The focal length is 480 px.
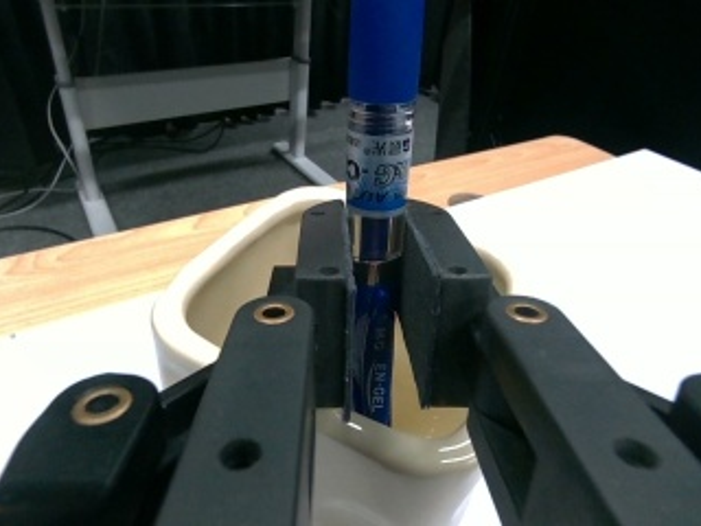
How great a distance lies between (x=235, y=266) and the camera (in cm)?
13.4

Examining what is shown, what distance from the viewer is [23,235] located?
1376 mm

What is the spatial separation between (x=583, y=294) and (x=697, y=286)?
0.293 ft

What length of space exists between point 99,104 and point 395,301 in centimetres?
156.9

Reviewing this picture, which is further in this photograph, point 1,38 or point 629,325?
point 1,38

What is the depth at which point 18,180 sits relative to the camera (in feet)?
5.02

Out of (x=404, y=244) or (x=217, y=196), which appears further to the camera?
(x=217, y=196)

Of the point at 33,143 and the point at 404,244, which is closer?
the point at 404,244

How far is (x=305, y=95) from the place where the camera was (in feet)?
5.56

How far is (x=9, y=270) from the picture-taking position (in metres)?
0.30

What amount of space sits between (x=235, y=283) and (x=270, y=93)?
1.69 m

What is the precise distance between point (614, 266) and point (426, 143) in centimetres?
187.8

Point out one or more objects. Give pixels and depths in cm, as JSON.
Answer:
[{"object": "cream cup", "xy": [235, 286], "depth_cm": 13.8}]

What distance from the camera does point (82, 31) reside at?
1525mm

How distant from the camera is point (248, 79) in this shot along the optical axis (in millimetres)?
1611

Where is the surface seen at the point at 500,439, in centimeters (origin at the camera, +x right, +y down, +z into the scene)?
(2.2, 2.6, 7.1)

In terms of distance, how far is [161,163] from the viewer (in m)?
1.79

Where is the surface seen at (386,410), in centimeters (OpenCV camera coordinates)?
(0.9, 3.5, 11.4)
